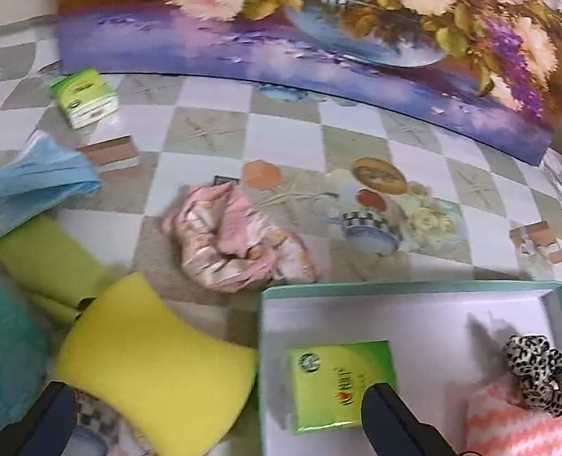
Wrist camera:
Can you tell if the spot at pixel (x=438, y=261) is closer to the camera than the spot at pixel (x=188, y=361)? No.
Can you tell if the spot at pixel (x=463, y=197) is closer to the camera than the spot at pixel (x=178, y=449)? No.
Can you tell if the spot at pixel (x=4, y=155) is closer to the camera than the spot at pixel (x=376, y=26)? Yes.
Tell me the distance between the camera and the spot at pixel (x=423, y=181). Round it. Approx. 31 cm.
